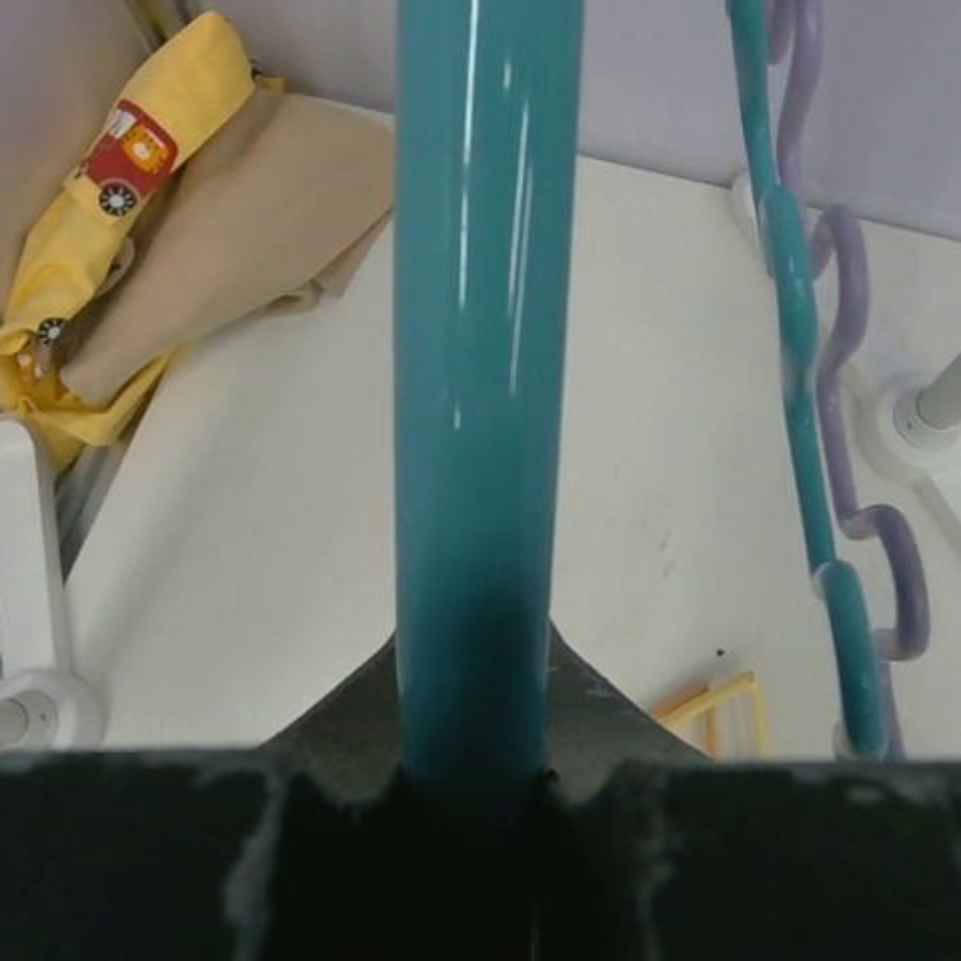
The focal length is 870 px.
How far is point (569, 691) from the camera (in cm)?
9.3
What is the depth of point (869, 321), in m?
0.509
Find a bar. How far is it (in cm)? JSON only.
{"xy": [491, 51], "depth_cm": 5.7}
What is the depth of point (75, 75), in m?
0.508
